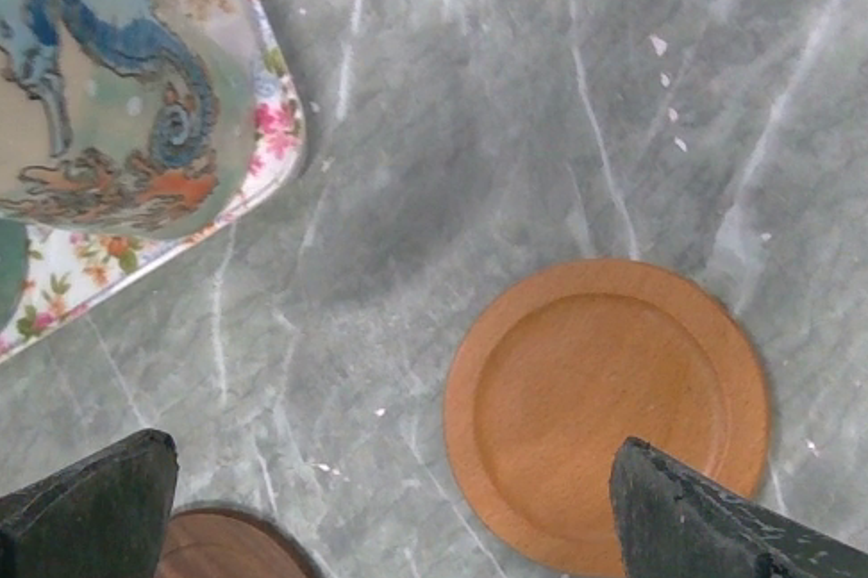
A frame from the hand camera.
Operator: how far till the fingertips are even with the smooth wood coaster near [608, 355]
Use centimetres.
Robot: 5.7 cm
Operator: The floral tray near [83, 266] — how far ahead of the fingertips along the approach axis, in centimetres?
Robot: 12.6 cm
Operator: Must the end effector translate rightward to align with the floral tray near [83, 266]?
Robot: No
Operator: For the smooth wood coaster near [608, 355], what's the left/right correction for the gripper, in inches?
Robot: 2.3 in to the right
